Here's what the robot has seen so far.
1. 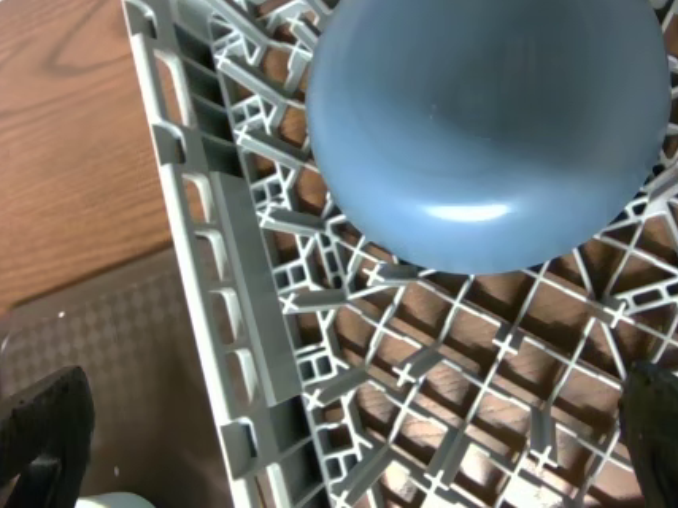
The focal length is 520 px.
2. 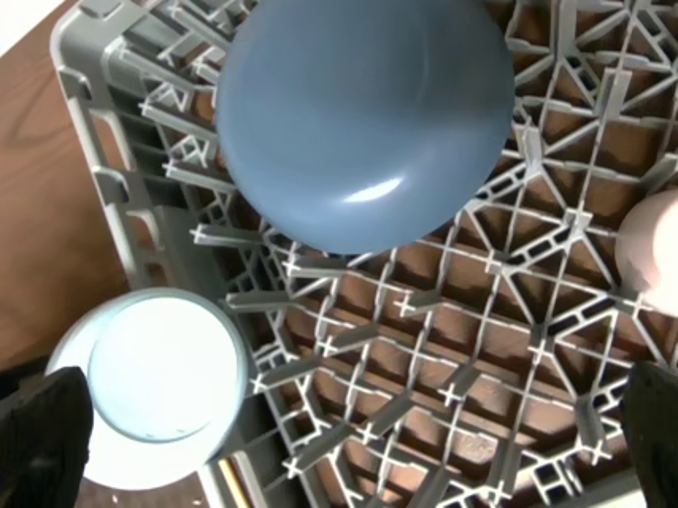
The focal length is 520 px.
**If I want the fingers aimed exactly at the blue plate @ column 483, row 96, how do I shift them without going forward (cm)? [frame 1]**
right: 5.7 / up: 2.3

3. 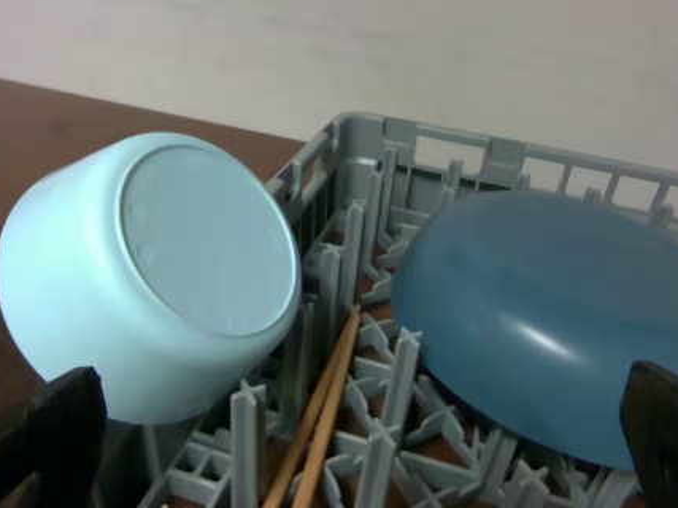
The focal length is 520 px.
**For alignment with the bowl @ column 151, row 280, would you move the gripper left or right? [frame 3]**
left

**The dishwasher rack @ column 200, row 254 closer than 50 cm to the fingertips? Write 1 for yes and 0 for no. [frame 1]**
1

